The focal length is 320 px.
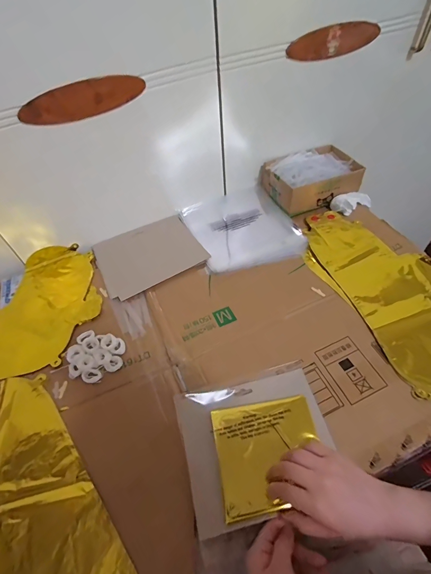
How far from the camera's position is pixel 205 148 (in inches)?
25.91

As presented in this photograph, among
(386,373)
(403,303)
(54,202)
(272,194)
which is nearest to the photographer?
(386,373)

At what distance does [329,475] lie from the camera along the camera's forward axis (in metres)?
0.348

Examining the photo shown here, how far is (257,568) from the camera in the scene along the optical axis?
332 mm

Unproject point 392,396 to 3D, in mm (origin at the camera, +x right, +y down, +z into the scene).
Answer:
(257, 159, 458)

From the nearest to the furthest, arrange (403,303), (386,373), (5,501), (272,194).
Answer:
1. (5,501)
2. (386,373)
3. (403,303)
4. (272,194)

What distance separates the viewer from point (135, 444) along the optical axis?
0.436 metres

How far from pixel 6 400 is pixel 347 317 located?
0.556 metres

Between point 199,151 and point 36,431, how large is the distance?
0.579m

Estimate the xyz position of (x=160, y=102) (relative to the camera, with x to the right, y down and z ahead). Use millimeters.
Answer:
(-104, -347, 593)

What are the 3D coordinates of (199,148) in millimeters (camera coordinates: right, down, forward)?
(-33, -289, 657)

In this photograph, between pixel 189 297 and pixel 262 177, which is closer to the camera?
pixel 189 297

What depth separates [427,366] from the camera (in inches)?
18.90

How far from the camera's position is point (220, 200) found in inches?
29.87

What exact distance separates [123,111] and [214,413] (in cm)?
56.1

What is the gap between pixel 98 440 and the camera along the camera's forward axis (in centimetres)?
43.9

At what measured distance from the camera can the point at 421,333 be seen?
513 mm

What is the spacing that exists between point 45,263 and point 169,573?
1.865 feet

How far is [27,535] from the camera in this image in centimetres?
38.0

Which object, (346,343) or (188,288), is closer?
(346,343)

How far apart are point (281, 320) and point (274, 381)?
11.0 cm

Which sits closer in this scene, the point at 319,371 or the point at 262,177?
the point at 319,371

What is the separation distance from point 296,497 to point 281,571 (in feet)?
0.226
